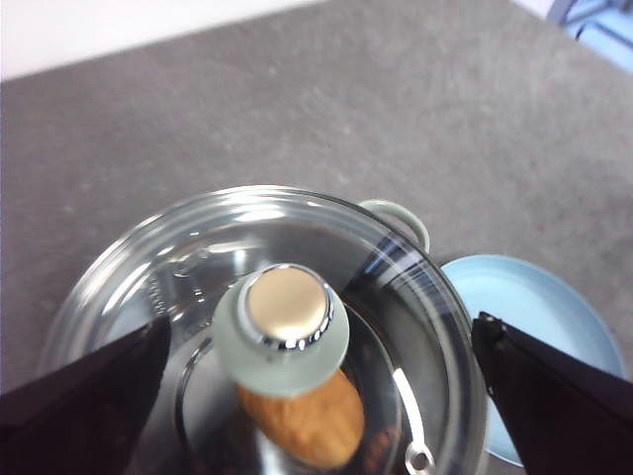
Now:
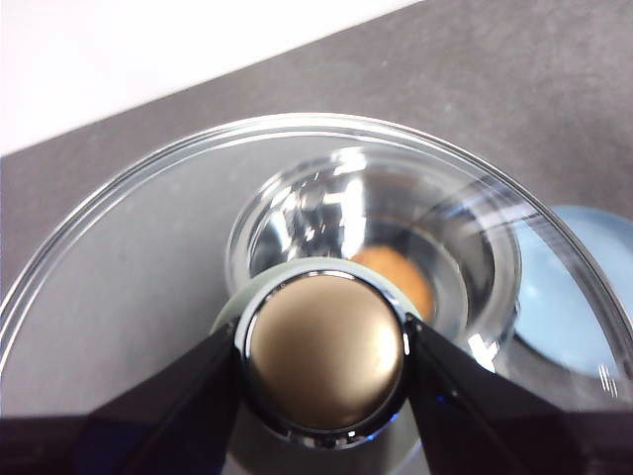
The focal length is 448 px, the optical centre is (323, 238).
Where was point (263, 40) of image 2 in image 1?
[117, 26]
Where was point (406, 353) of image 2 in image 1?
moved
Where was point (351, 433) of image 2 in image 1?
moved
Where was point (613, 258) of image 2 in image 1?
[529, 311]
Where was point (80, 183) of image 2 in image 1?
out of view
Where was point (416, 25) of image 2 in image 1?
[306, 29]
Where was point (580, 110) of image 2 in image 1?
[478, 140]
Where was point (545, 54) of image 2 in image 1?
[440, 77]
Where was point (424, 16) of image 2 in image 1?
[314, 20]
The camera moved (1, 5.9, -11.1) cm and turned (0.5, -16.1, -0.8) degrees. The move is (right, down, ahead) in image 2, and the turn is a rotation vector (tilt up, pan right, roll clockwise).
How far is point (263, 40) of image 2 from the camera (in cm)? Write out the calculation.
Match in image 1: (117, 26)
Lens distortion: small
Corrected for the turn = (117, 26) rotated by (-0.5, 16.1, 0.8) degrees = (258, 46)
Shift in y = 46 - 40 = 6 px, too small to triangulate
Estimated depth ≈ 76.1 cm
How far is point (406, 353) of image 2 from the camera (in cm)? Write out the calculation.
Match in image 1: it moved, so can't triangulate
Estimated depth ≈ 11.2 cm
